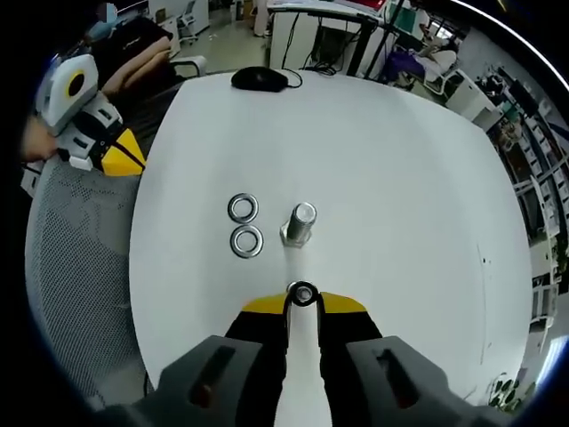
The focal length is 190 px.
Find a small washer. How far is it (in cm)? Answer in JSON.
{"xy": [245, 229], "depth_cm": 19.8}
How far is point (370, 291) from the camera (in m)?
0.190
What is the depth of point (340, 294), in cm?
18.5
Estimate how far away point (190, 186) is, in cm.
20.8
